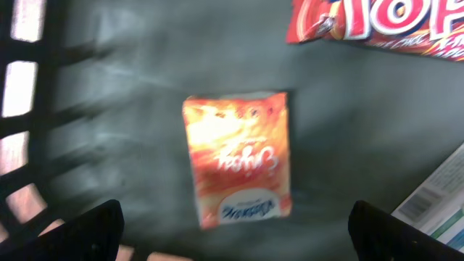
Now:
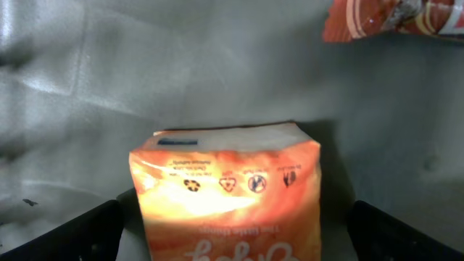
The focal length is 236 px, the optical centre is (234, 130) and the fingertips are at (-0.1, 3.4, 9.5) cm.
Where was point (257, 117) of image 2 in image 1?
[250, 87]
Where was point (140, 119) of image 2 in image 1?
[178, 91]
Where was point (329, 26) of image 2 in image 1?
[288, 34]
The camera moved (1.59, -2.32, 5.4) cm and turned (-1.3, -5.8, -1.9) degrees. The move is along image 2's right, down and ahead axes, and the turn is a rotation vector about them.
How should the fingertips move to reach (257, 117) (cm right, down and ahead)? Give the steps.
Match in image 1: (250, 87)
Lens distortion: small
Corrected for the turn = (250, 87) rotated by (1.3, 5.8, 1.9) degrees = (276, 82)
Shift in y = 82 - 117 = -35 px
Pixels from centre = 82 - 130 = -48 px
Depth = (focal length · move down - pixels from centre · move ahead) / shift = (236 · (-2.32) - (-48) · 5.4) / (-35) = (-547.52 - (-259.2)) / (-35) = -288.32 / (-35) = 8.2 cm
Right of the camera = (x - centre x) · depth / focal length = (257 - 234) · 8.2 / 236 = 0.8 cm
Down from the camera = (y - centre y) · depth / focal length = (117 - 130) · 8.2 / 236 = -0.5 cm
Offset = (right, down, depth) - fingertips = (0.8, -0.5, 8.2) - (-0.1, 3.4, 9.5) = (0.9, -3.9, -1.3) cm
Between the fingers? no
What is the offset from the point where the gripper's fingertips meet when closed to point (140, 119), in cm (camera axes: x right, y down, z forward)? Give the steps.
Match in image 1: (178, 91)
Lens distortion: small
Corrected for the turn = (178, 91) rotated by (1.3, 5.8, 1.9) degrees = (204, 85)
Shift in x = 204 - 140 = 64 px
Pixels from centre = 204 - 234 = -30 px
Depth = (focal length · move right - pixels from centre · move ahead) / shift = (236 · 1.59 - (-30) · 5.4) / 64 = (375.24 - (-162)) / 64 = 537.24 / 64 = 8.4 cm
Right of the camera = (x - centre x) · depth / focal length = (140 - 234) · 8.4 / 236 = -3.3 cm
Down from the camera = (y - centre y) · depth / focal length = (119 - 130) · 8.4 / 236 = -0.4 cm
Offset = (right, down, depth) - fingertips = (-3.3, -0.4, 8.4) - (-0.1, 3.4, 9.5) = (-3.2, -3.8, -1.1) cm
Between the fingers? no
